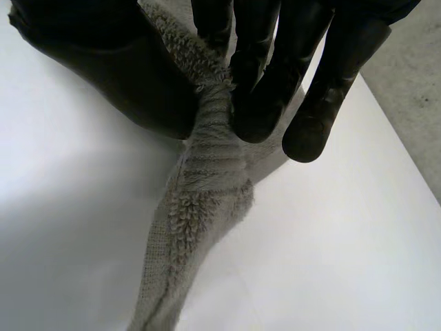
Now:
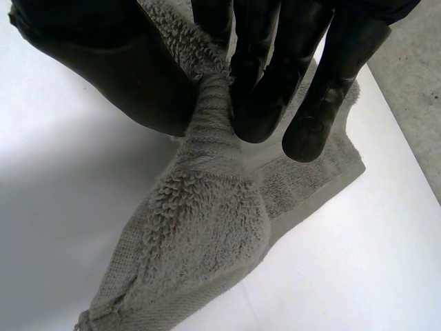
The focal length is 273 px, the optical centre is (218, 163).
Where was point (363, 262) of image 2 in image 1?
[358, 258]
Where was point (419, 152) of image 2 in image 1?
[415, 152]
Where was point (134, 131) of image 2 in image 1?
[138, 143]
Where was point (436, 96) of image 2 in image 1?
[426, 99]
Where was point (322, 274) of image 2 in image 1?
[316, 269]
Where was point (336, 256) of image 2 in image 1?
[331, 253]
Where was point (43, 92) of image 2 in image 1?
[59, 113]
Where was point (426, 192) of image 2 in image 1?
[423, 192]
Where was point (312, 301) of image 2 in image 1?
[307, 294]
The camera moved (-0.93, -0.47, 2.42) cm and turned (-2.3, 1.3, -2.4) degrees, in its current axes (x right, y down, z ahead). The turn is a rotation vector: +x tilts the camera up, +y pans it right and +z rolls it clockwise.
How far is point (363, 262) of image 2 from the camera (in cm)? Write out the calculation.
Match in image 1: (358, 258)
Lens distortion: small
With the camera's turn undone = (358, 258) rotated by (2.3, -1.3, 2.4) degrees = (345, 250)
Shift in x = 345 - 363 = -18 px
Pixels from centre = 345 - 218 = 127 px
Depth = (focal length * move right - pixels from centre * move ahead) / shift = (273 * (-0.93) - 127 * 2.42) / (-18) = (-253.89 - 307.34) / (-18) = -561.23 / (-18) = 31.2 cm
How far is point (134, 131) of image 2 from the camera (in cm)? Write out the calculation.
Match in image 1: (138, 143)
Lens distortion: small
With the camera's turn undone = (138, 143) rotated by (2.3, -1.3, 2.4) degrees = (132, 128)
Shift in y = 128 - 131 = -3 px, too small to triangulate
Depth ~ 19.8 cm
